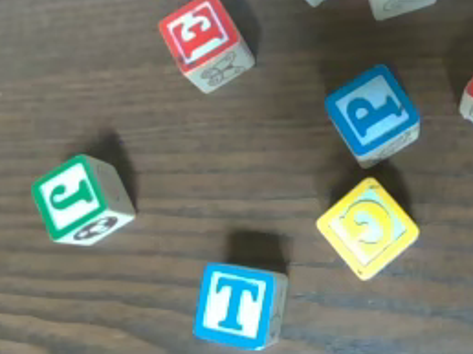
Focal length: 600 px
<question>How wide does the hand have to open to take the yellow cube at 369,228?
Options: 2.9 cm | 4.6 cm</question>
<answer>2.9 cm</answer>
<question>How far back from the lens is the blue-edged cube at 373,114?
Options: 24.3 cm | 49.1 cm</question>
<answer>24.3 cm</answer>
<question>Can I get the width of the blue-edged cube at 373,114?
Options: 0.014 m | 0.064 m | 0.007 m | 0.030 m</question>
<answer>0.030 m</answer>
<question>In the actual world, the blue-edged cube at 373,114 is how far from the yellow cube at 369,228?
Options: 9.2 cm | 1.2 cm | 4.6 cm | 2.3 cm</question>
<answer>4.6 cm</answer>
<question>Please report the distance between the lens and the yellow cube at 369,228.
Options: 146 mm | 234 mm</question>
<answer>234 mm</answer>
